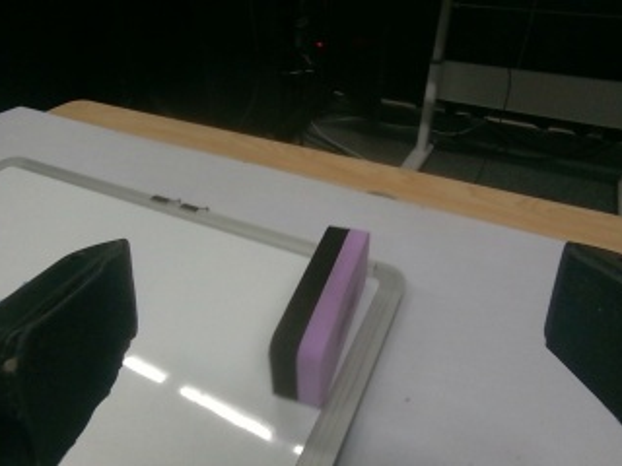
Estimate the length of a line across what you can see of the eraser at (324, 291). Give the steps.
Actual size ≈ 10.9 cm
Edges: (290, 396), (345, 229)
Size in pixels = √((345 − 290)² + (396 − 229)²) = 176 px
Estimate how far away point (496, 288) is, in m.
0.317
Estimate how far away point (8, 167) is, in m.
0.453
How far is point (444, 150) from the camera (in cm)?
189.1
